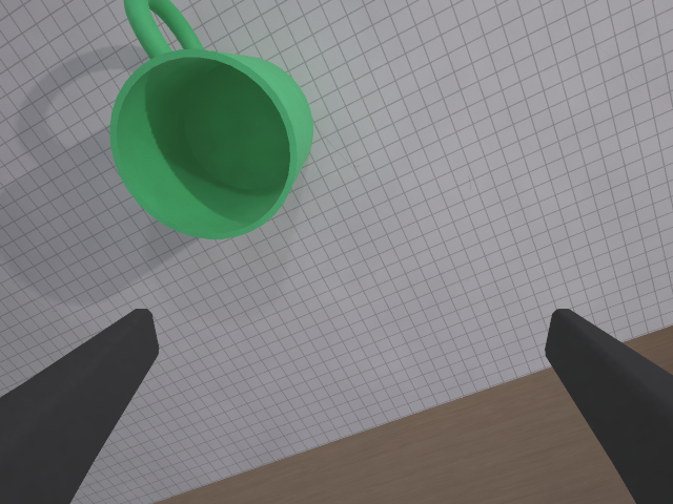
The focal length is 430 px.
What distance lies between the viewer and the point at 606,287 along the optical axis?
0.30 meters

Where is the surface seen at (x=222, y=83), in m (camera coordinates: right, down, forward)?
(-0.067, -0.100, 0.254)

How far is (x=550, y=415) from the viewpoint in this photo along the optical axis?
1.41 meters

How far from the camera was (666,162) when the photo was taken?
0.876 ft

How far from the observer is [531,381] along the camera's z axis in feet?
4.47

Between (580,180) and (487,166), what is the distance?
0.06 meters

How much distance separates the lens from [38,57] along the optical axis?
0.839ft

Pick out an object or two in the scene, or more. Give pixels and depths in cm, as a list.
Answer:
- mug [206,131]: 26.5 cm

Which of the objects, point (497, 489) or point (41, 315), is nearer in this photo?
point (41, 315)

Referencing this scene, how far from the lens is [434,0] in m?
0.24

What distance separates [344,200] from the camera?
0.930 feet

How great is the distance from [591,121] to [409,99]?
0.11m

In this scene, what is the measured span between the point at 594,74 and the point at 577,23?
0.099ft

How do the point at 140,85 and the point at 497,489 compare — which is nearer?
the point at 140,85

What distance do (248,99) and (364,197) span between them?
0.09 meters

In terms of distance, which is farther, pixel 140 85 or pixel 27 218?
pixel 27 218

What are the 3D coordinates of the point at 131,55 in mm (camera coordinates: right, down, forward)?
(-120, -116, 254)

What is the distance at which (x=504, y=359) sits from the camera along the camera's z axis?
12.92 inches
